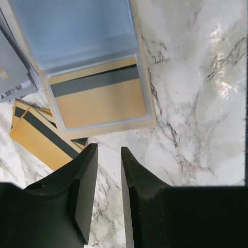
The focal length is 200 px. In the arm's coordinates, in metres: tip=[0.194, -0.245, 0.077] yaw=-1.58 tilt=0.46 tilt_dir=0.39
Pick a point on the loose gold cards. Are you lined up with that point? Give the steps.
Loose gold cards: at (42, 137)
Spot straight below the gripper: (120, 121)
Offset right in the image ≈ -0.090 m
Offset up in the image ≈ -0.030 m
Image right, in the arm's axes = (cos(yaw), sin(yaw)) = (cos(-1.58), sin(-1.58)) = (-0.009, -1.000)
Image up, in the arm's axes = (-sin(yaw), cos(yaw)) = (1.000, -0.009)
Move = offset right × image right + offset up × image up = -0.090 × (-0.009, -1.000) + (-0.030) × (1.000, -0.009) = (-0.029, 0.090) m
Goal = tip + move = (0.194, -0.245) + (-0.029, 0.090) = (0.165, -0.155) m
Distance to move = √((-0.029)² + 0.090²) = 0.095 m
Lined up (within 0.02 m)? 0.095 ≥ 0.02, so no
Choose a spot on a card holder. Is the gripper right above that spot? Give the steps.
Card holder: at (114, 129)
Spot straight below the gripper: (120, 121)
Offset right in the image ≈ -0.007 m
Offset up in the image ≈ -0.014 m
Image right, in the arm's axes = (cos(yaw), sin(yaw)) = (cos(-1.58), sin(-1.58)) = (-0.009, -1.000)
Image up, in the arm's axes = (-sin(yaw), cos(yaw)) = (1.000, -0.009)
Move = offset right × image right + offset up × image up = -0.007 × (-0.009, -1.000) + (-0.014) × (1.000, -0.009) = (-0.014, 0.007) m
Goal = tip + move = (0.194, -0.245) + (-0.014, 0.007) = (0.180, -0.238) m
Distance to move = √((-0.014)² + 0.007²) = 0.016 m
Lined up (within 0.02 m)? 0.016 < 0.02, so yes
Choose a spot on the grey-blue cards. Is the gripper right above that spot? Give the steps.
Grey-blue cards: at (1, 57)
Spot straight below the gripper: (120, 121)
Offset right in the image ≈ -0.115 m
Offset up in the image ≈ 0.058 m
Image right, in the arm's axes = (cos(yaw), sin(yaw)) = (cos(-1.58), sin(-1.58)) = (-0.009, -1.000)
Image up, in the arm's axes = (-sin(yaw), cos(yaw)) = (1.000, -0.009)
Move = offset right × image right + offset up × image up = -0.115 × (-0.009, -1.000) + 0.058 × (1.000, -0.009) = (0.059, 0.114) m
Goal = tip + move = (0.194, -0.245) + (0.059, 0.114) = (0.253, -0.131) m
Distance to move = √(0.059² + 0.114²) = 0.128 m
Lined up (within 0.02 m)? 0.128 ≥ 0.02, so no
